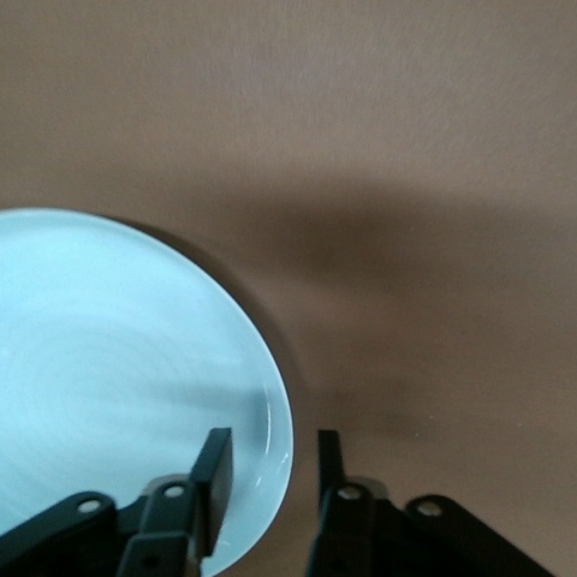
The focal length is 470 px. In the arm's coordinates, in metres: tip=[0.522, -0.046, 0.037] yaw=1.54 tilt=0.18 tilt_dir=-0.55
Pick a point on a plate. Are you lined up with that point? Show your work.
Plate: pixel (85, 357)
Where the gripper would land: (287, 411)
Offset right in the picture ~ -0.091 m
Offset up in the picture ~ 0.018 m
Picture right, in the arm's axes = (cos(yaw), sin(yaw)) = (cos(1.54), sin(1.54)) = (0.031, 1.000)
Picture up, in the arm's axes = (-sin(yaw), cos(yaw)) = (-1.000, 0.031)
Move = offset right * picture right + offset up * picture up = -0.091 * (0.031, 1.000) + 0.018 * (-1.000, 0.031) = (-0.021, -0.090) m
New position = tip + move = (0.522, -0.046) + (-0.021, -0.090) = (0.501, -0.136) m
Length of the move = sqrt((-0.021)**2 + (-0.090)**2) = 0.092 m
Lined up (within 0.02 m)? 0.092 >= 0.02, so no
